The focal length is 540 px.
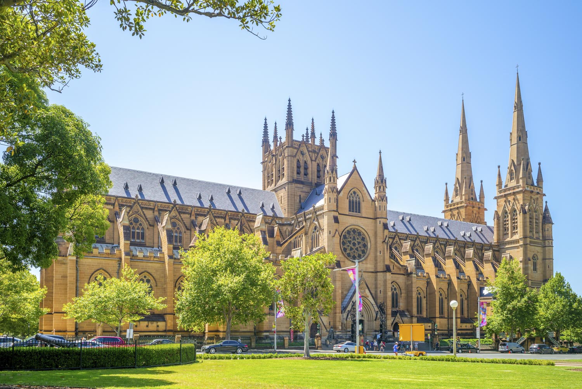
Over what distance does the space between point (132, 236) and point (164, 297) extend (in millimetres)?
13094

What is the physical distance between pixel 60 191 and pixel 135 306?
23167mm

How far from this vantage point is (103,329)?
50.4m

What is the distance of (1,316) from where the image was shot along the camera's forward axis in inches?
2142

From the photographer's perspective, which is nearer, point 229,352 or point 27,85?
point 27,85

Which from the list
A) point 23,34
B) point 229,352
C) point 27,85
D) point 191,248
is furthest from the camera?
point 191,248

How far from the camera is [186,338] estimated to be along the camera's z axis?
52.2m

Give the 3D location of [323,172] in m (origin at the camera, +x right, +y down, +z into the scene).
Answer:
(4.75, -3.16, 78.75)

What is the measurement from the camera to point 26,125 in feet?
77.6

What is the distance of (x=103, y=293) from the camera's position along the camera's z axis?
44.5 m

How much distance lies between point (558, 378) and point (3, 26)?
25.9 m

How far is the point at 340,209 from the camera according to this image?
64875 mm

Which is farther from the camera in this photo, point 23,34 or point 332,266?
point 332,266

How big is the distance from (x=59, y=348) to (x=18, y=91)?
1384 centimetres

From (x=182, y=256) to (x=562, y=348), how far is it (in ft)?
151

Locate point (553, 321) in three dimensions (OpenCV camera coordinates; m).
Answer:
(32.64, 15.73, 66.69)

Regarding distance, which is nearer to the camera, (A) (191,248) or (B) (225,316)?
(B) (225,316)

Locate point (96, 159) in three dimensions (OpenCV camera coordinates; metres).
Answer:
(-9.68, -1.74, 26.66)

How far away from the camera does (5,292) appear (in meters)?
51.5

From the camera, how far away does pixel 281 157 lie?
78188 mm

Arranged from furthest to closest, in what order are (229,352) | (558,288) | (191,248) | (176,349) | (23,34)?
(558,288), (191,248), (229,352), (176,349), (23,34)

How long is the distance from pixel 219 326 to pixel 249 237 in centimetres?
951

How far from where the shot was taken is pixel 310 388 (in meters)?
19.0
